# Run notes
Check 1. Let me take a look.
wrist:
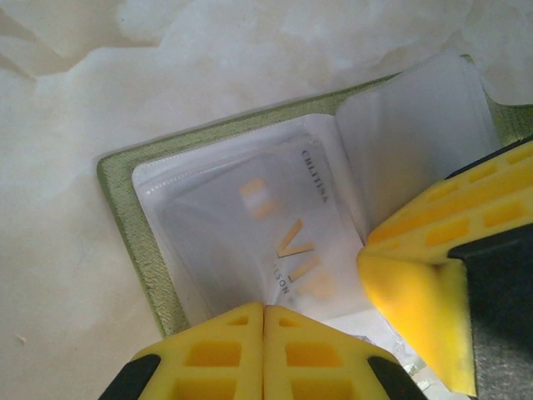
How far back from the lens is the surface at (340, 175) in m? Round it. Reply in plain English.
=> From the look of it, the surface at (340, 175) is 0.11 meters from the camera.
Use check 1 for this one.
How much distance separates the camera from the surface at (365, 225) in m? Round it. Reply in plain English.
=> The range from the camera to the surface at (365, 225) is 0.11 meters.
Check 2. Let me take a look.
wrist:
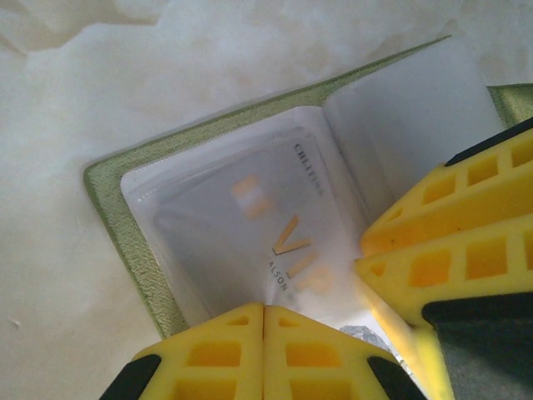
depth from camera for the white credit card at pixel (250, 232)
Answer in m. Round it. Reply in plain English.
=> From the lens, the white credit card at pixel (250, 232) is about 0.10 meters away.
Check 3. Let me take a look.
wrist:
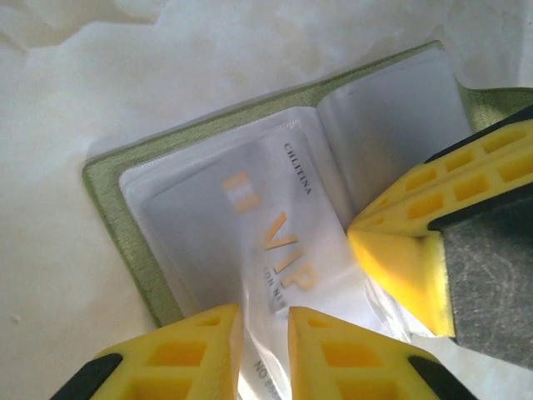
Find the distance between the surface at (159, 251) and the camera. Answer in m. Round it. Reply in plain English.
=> From the viewpoint of this photo, the surface at (159, 251) is 0.09 meters away.
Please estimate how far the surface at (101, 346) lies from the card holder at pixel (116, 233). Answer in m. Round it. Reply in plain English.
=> The 3D distance between the surface at (101, 346) and the card holder at pixel (116, 233) comes to 0.03 meters.
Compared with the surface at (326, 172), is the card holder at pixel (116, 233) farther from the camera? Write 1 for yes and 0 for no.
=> 0
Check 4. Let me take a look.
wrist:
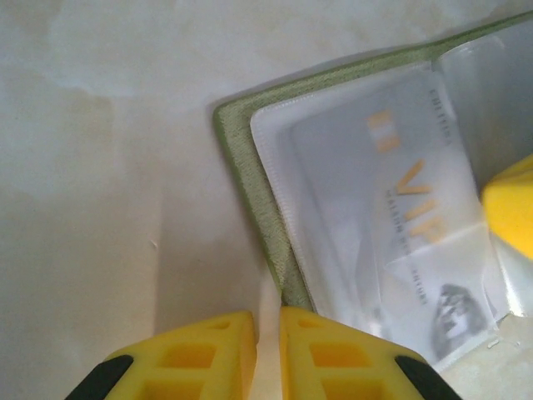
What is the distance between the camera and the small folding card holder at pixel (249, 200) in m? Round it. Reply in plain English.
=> In camera coordinates, the small folding card holder at pixel (249, 200) has a depth of 0.09 meters.
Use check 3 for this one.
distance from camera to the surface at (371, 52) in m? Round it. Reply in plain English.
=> The range from the camera to the surface at (371, 52) is 0.13 meters.
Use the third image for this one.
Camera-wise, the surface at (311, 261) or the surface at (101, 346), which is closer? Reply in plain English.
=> Depth-wise, of the surface at (311, 261) and the surface at (101, 346), the nearer is the surface at (101, 346).
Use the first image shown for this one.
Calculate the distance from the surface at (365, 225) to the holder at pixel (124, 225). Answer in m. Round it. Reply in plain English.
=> A straight line from the surface at (365, 225) to the holder at pixel (124, 225) would be 0.08 meters long.
